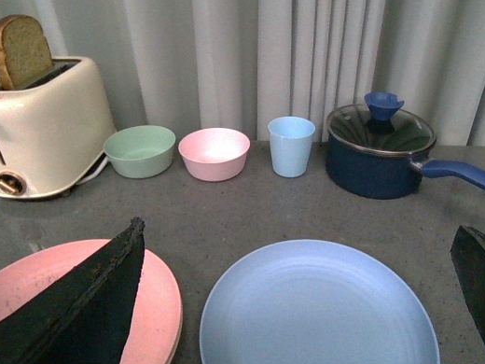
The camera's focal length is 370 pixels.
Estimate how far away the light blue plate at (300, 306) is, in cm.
37.0
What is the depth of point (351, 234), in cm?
50.0
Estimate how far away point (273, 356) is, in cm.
35.0
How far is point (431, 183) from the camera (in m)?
0.602
